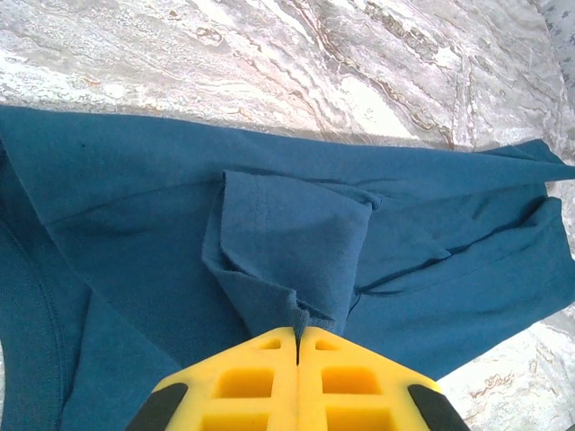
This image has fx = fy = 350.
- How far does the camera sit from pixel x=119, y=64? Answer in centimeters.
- Approximately 24.1 cm
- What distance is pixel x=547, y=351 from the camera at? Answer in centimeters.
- Approximately 41.7 cm
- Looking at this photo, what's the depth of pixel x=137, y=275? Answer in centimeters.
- Approximately 21.9 cm
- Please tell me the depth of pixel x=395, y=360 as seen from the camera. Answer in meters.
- Approximately 0.301 m
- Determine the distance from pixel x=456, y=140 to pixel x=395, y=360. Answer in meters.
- Approximately 0.270 m
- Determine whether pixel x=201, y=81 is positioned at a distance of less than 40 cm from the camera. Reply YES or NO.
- YES
